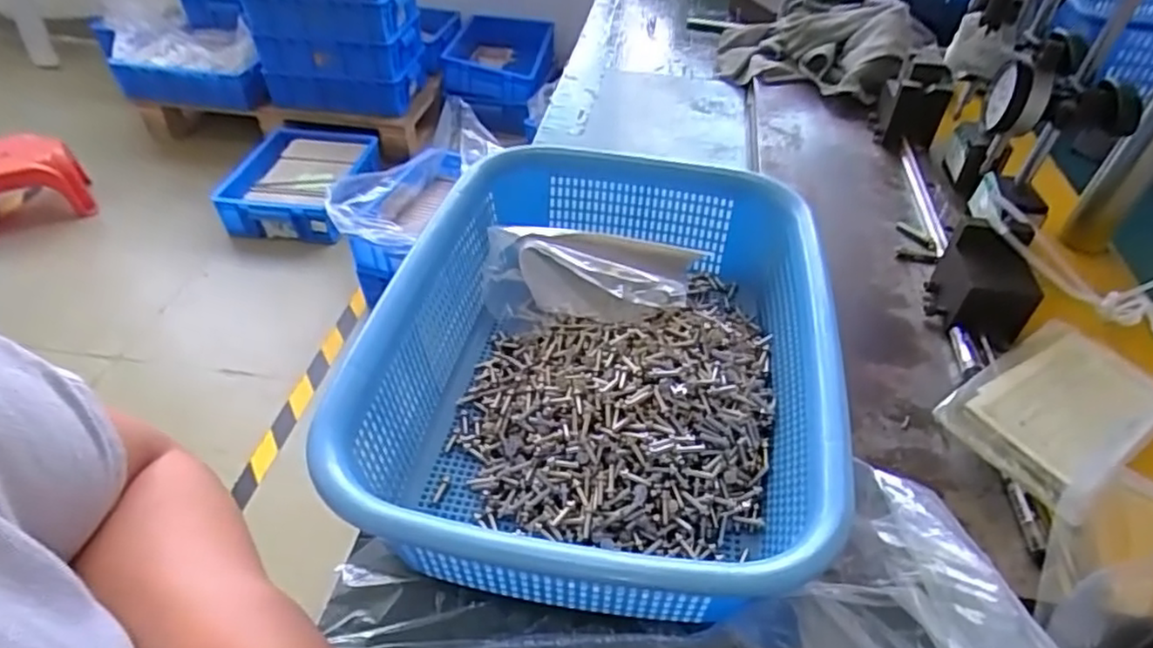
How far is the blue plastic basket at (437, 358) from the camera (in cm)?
34.3
